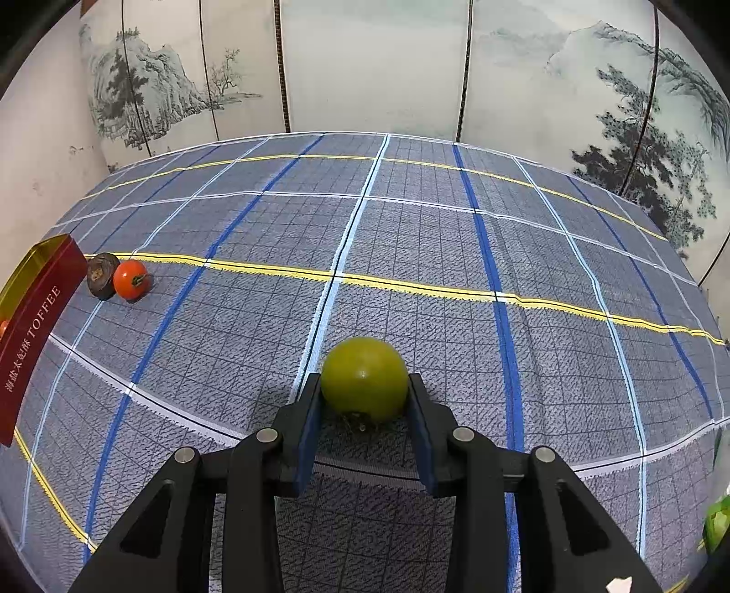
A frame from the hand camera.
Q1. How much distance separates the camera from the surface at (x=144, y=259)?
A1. 19.7 cm

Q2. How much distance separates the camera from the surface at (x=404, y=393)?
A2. 10.4 cm

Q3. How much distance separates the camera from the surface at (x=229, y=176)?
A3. 29.9 cm

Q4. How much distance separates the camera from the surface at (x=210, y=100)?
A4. 77.7 cm

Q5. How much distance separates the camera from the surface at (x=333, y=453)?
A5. 10.8 cm

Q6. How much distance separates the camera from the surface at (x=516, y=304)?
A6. 15.9 cm

